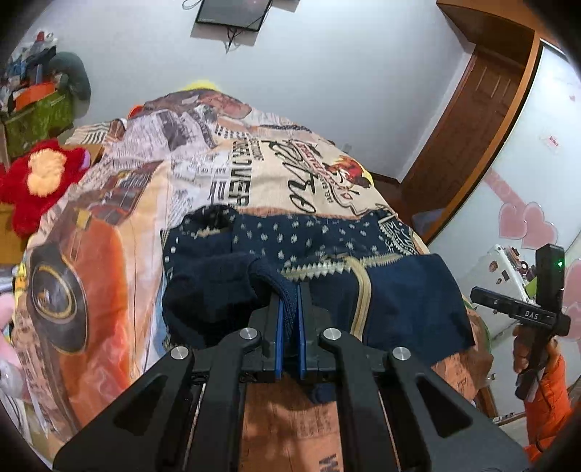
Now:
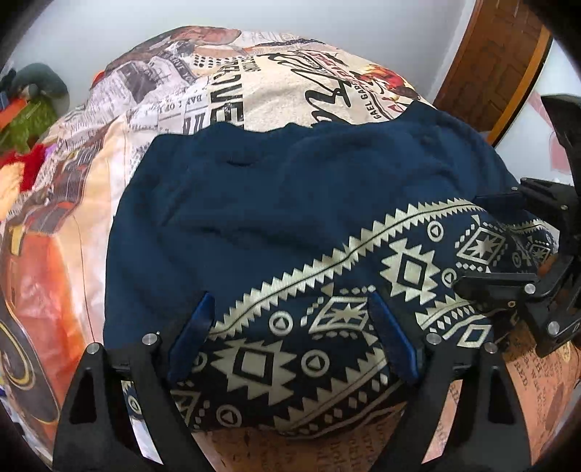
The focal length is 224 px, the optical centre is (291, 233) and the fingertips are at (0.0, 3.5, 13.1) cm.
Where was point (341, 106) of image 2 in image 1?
[308, 193]
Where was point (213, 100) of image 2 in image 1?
[232, 175]
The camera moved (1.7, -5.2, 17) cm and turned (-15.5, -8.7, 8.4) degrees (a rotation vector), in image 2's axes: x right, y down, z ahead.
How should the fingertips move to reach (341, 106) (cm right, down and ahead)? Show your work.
Match in image 1: (308, 193)
Lens distortion: too large to triangulate
Estimated depth ≈ 26.2 cm
Right of the camera ≈ 6.8 cm
Down from the camera ≈ -17.2 cm
From the fingertips = (right, down, depth) - fingertips = (6.8, -17.2, 26.2) - (0.0, 3.5, 13.1) = (6.8, -20.7, 13.1) cm
Would the fingertips close on that exact spot? no
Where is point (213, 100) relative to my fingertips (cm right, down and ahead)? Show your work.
Match in image 1: (232, 175)
Lens distortion: too large to triangulate
Estimated depth ≈ 23.2 cm
Right of the camera ≈ -9.7 cm
Down from the camera ≈ -16.7 cm
From the fingertips = (right, down, depth) - fingertips = (-9.7, -16.7, 23.2) - (0.0, 3.5, 13.1) = (-9.7, -20.2, 10.1) cm
Would the fingertips close on that exact spot? no
